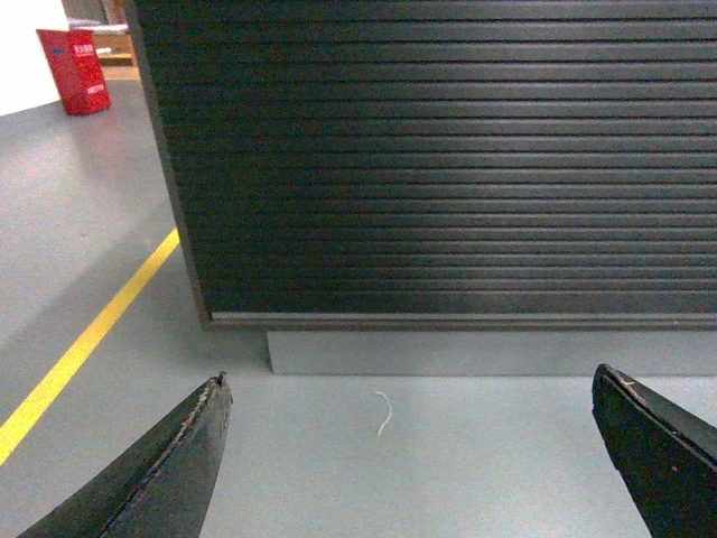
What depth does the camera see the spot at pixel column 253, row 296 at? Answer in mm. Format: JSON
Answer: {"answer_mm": 740}
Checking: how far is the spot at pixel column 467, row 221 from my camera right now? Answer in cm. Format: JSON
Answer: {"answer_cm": 65.6}
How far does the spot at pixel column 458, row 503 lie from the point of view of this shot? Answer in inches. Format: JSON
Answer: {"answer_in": 26.0}
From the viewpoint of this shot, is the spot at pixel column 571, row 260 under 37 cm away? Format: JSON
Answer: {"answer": false}
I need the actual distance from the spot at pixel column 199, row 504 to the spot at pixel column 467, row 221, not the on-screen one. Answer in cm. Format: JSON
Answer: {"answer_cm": 60.9}
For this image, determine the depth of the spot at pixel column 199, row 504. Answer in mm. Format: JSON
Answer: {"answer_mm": 87}
